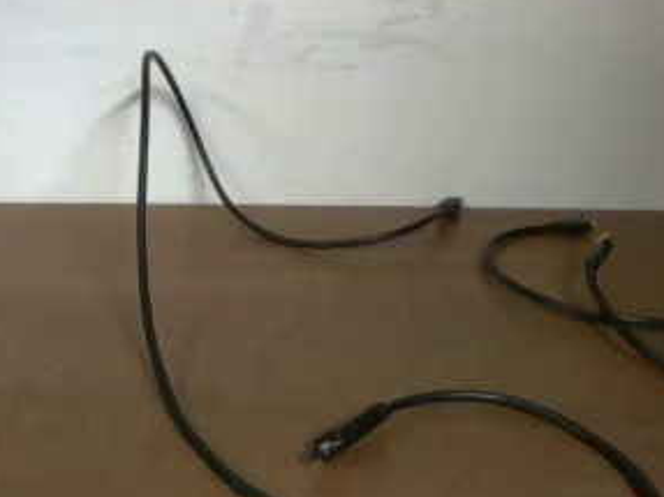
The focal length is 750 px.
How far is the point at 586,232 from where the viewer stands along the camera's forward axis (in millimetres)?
618

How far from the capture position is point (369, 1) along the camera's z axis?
57.1cm

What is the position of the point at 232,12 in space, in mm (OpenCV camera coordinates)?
(-75, -175, 563)

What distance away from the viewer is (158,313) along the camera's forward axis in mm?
462

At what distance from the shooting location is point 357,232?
0.589m

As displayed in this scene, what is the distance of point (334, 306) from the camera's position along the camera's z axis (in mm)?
487

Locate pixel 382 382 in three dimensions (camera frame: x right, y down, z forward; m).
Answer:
(0.026, 0.073, 0.416)

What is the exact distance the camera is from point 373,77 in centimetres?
59.6

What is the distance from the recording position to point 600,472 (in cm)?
36.8

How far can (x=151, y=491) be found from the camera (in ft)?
1.069

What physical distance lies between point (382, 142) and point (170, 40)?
0.185 metres

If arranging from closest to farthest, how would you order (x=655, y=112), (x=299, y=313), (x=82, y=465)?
1. (x=82, y=465)
2. (x=299, y=313)
3. (x=655, y=112)

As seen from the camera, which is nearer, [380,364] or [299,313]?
[380,364]

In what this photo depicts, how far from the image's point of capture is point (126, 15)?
0.553 m

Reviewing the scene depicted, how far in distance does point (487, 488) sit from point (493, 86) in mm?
351

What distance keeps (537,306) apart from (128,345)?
0.261m

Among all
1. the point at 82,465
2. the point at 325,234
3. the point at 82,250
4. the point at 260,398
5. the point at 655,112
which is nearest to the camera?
the point at 82,465

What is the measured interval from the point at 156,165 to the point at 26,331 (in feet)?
0.707

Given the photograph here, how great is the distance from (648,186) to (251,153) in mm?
323

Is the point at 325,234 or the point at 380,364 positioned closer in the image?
the point at 380,364

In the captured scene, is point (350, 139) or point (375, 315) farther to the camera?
point (350, 139)

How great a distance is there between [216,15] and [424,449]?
1.169ft

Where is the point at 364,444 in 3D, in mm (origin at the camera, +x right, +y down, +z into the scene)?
(15, 96, 369)
